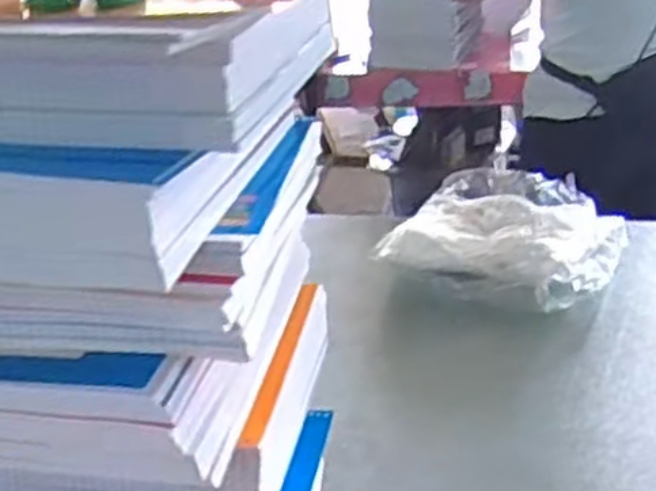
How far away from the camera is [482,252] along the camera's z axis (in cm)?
114.3

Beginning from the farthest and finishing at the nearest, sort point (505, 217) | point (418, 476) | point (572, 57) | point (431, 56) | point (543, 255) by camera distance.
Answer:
1. point (431, 56)
2. point (572, 57)
3. point (505, 217)
4. point (543, 255)
5. point (418, 476)

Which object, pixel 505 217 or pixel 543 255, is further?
pixel 505 217

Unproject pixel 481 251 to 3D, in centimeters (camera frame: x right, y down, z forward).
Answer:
(18.8, 0.7, 114.4)

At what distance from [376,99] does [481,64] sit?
26.1 cm

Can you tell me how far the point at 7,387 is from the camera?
0.512 metres

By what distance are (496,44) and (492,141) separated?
0.599 m

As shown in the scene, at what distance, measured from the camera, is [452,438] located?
89.8cm

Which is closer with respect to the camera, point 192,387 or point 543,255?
point 192,387

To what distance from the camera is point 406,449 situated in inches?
34.50

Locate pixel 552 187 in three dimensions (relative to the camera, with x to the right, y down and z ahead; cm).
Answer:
(30.8, -7.9, 128.0)

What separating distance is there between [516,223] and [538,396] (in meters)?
0.316

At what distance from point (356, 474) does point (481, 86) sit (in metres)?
1.547

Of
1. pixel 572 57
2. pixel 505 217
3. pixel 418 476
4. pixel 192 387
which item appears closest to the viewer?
pixel 192 387

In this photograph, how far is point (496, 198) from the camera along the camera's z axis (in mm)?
1274

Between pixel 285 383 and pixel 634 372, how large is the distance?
0.527 m

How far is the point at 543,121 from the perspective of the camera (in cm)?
190.6

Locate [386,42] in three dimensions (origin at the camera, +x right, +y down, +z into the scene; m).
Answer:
(0.143, -0.495, 2.276)

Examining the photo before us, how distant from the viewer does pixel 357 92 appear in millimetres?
2256

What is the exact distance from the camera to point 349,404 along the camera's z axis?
0.922 m

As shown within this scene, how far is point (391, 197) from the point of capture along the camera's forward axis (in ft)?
8.439

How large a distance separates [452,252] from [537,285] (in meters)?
0.115

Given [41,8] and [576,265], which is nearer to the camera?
[41,8]
